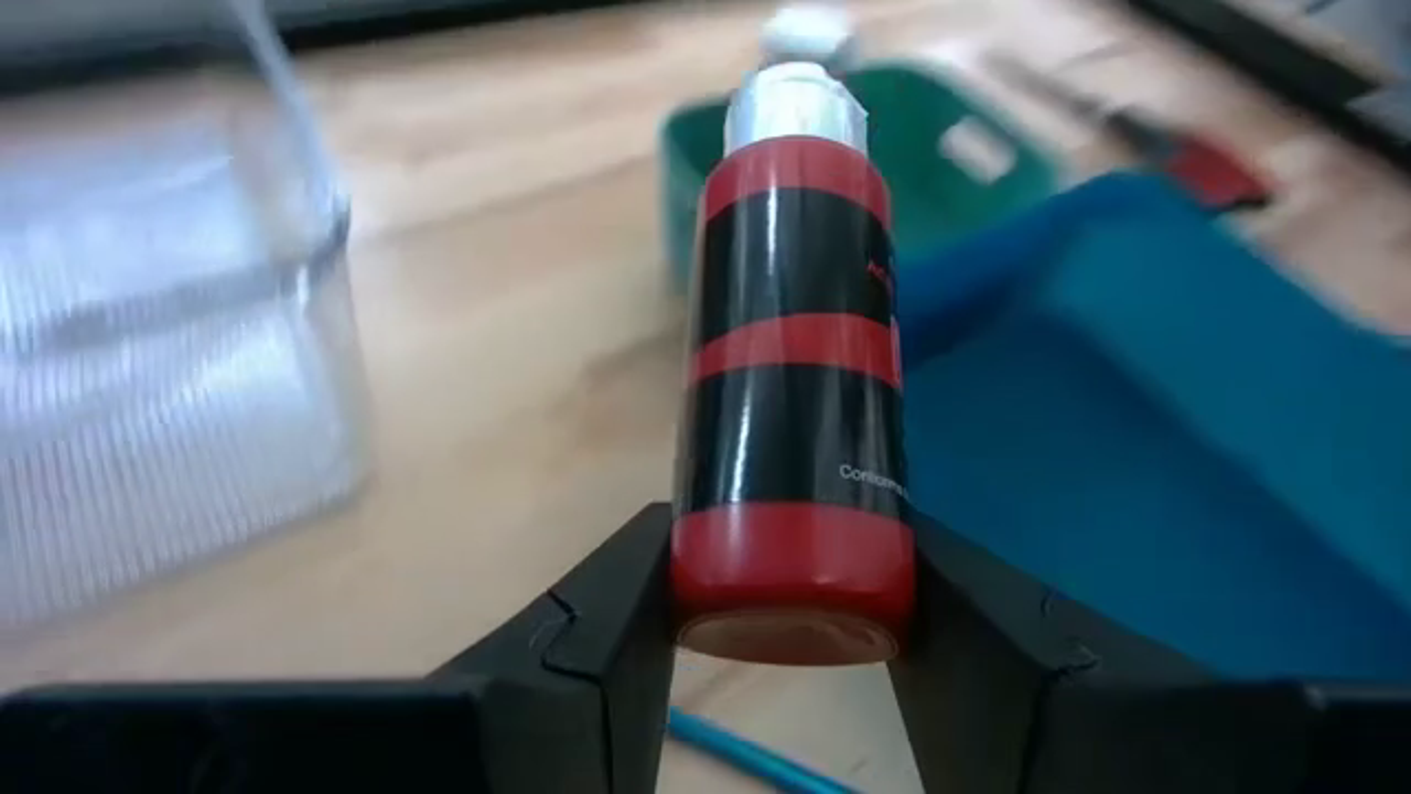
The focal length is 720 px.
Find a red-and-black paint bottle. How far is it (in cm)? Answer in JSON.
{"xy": [790, 530], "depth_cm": 8.0}
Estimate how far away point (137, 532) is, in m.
0.20
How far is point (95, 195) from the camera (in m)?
0.27
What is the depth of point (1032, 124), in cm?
43.3
